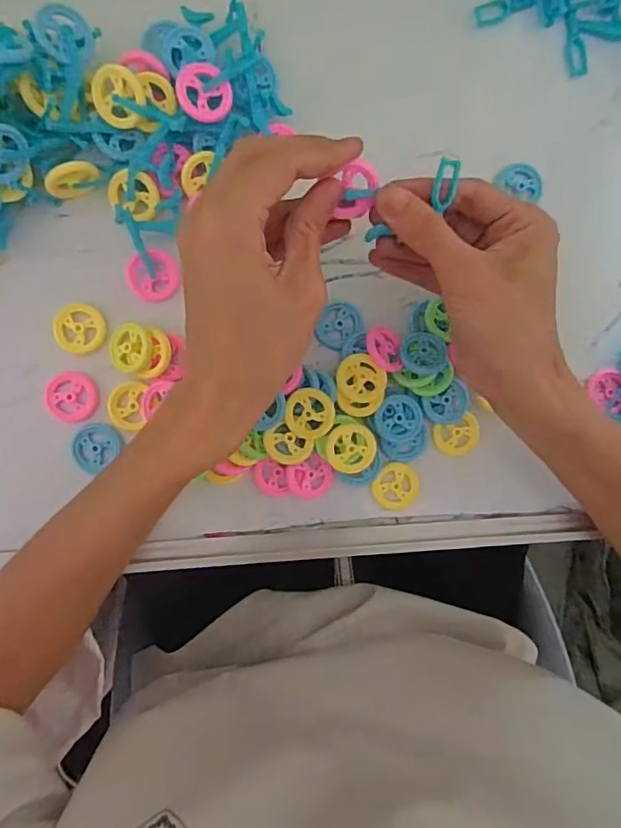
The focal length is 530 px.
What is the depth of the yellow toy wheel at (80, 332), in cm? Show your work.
Opposite edges: (52, 330), (108, 330)
Real size ~ 3.3 cm
Apparent size = 108 - 52 = 56 px
Depth = focal length * real size / apparent size = 530 * 3.3 / 56 = 31.2 cm
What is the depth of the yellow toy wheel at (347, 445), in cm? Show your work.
Opposite edges: (352, 420), (352, 475)
Real size ~ 3.3 cm
Apparent size = 475 - 420 = 55 px
Depth = focal length * real size / apparent size = 530 * 3.3 / 55 = 31.8 cm
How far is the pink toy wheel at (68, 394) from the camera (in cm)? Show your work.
Opposite edges: (44, 397), (99, 397)
Real size ~ 3.3 cm
Apparent size = 99 - 44 = 55 px
Depth = focal length * real size / apparent size = 530 * 3.3 / 55 = 31.8 cm
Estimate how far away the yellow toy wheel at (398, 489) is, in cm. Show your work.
Opposite edges: (370, 486), (419, 486)
Real size ~ 3.1 cm
Apparent size = 419 - 370 = 49 px
Depth = focal length * real size / apparent size = 530 * 3.1 / 49 = 33.5 cm
